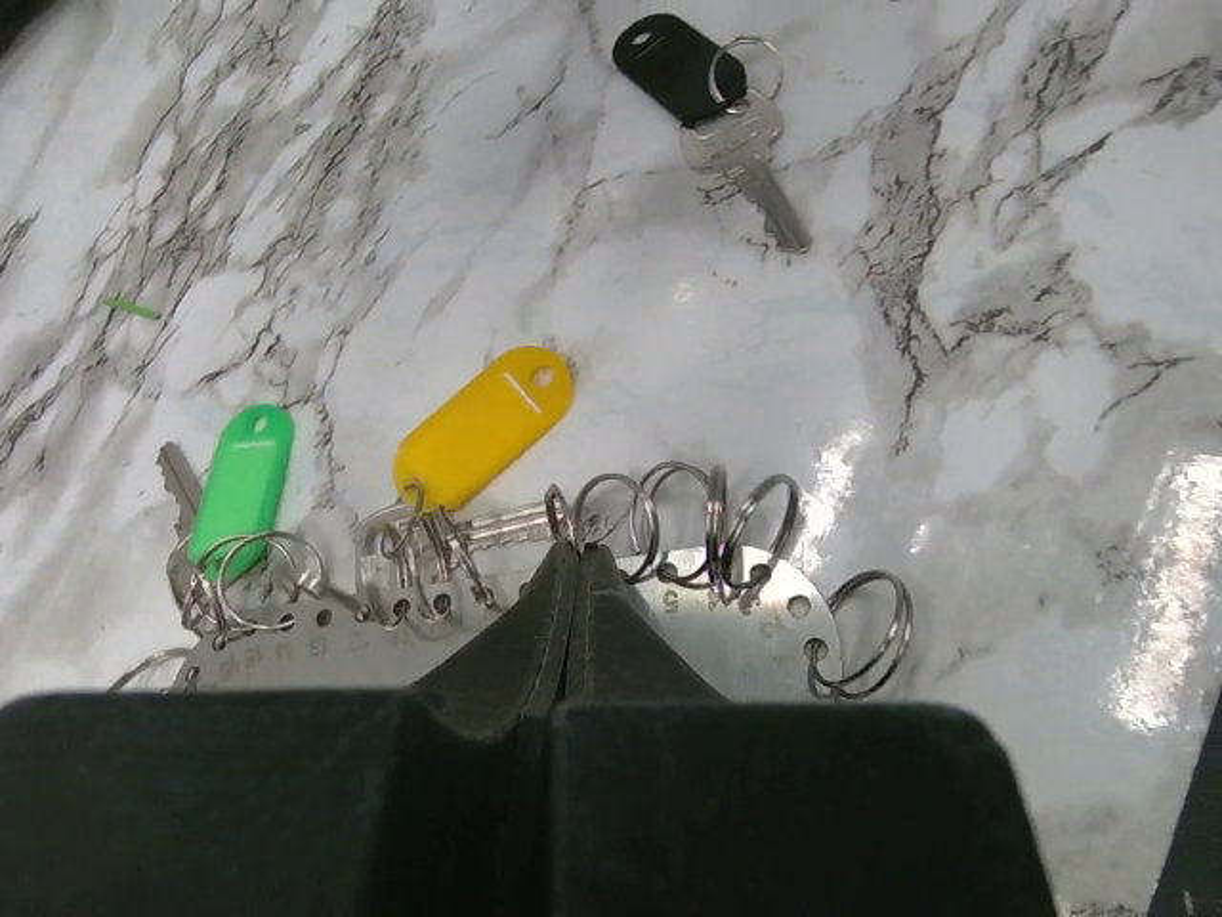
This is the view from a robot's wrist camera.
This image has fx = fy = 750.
To widen the gap between the yellow key @ (x=472, y=438) and the green tag @ (x=243, y=488), which way in the picture should the yellow key @ (x=472, y=438) be slid, left or right? right
To increase the gap between the yellow key @ (x=472, y=438) and the green tag @ (x=243, y=488) by moving only the yellow key @ (x=472, y=438), do I sweep it right or left in the image? right
